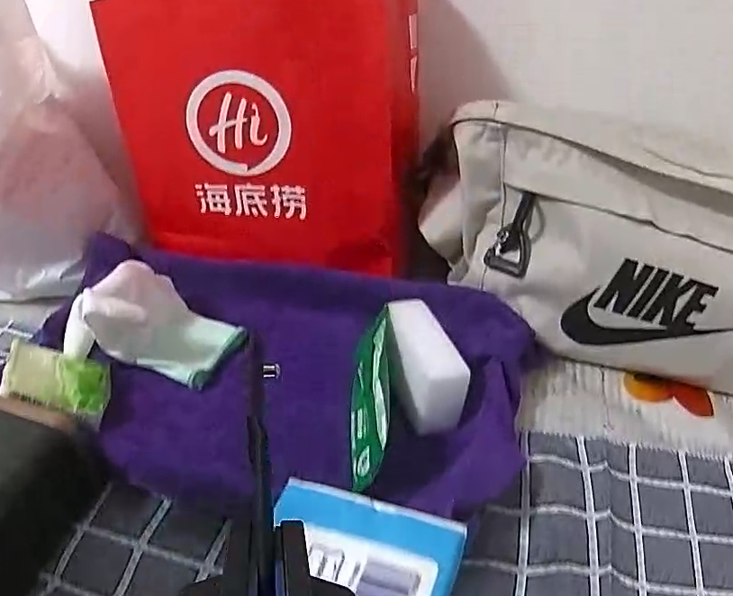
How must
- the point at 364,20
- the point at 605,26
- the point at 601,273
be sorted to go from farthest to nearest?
the point at 605,26 > the point at 601,273 > the point at 364,20

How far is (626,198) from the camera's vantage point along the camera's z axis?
14.18 inches

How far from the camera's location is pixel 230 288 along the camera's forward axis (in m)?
0.462

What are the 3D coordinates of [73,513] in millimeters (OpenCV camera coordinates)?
(-173, 126, 278)

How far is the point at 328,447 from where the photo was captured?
13.28 inches

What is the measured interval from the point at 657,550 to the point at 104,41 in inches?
20.96

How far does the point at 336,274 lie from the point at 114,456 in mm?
224

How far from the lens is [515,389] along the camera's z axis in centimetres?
35.6

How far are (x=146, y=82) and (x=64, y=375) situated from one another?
0.238 metres

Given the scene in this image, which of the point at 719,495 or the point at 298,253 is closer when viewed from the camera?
the point at 719,495

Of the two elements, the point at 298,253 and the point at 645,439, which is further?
the point at 298,253

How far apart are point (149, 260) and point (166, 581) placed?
0.993 feet

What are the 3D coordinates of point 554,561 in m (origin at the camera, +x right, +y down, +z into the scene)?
(0.110, 0.139, 0.271)

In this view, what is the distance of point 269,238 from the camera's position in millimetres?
451

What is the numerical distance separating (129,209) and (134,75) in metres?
0.149

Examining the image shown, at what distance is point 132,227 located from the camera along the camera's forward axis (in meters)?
0.498

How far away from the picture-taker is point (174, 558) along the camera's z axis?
26.9 cm

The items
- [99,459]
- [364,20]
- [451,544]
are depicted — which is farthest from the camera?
[364,20]

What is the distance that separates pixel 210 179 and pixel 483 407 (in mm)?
274

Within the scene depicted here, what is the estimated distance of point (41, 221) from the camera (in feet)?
1.384

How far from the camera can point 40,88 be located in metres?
0.402

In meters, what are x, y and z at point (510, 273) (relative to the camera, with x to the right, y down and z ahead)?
(0.106, -0.020, 0.400)

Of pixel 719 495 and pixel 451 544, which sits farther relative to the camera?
pixel 719 495
